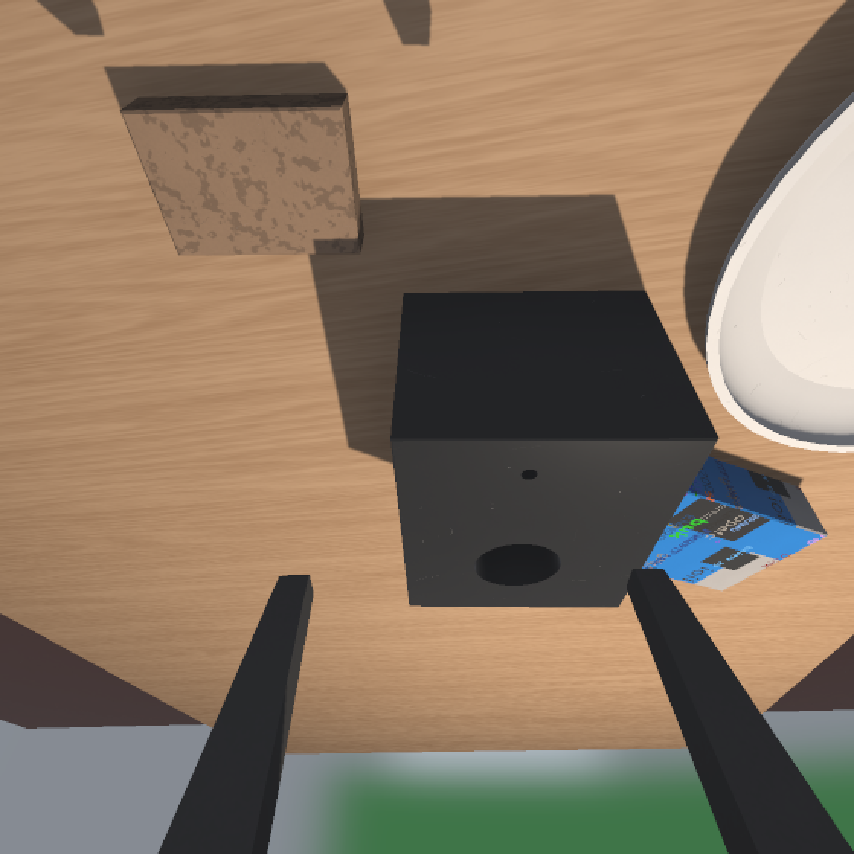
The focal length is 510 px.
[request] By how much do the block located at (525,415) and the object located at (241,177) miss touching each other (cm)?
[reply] Roughly 2.7 centimeters.
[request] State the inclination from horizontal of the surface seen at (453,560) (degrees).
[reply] Roughly 0°.
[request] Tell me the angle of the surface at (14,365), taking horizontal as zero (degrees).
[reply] Roughly 0°.
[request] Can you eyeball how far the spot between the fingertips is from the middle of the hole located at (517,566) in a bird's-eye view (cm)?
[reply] Roughly 9.1 centimeters.
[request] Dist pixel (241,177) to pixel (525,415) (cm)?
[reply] Roughly 11.1 centimeters.
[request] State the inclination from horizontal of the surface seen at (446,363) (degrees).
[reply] Roughly 90°.
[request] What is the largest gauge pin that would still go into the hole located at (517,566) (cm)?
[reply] Roughly 3.4 centimeters.
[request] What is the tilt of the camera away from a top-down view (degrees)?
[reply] Roughly 47°.
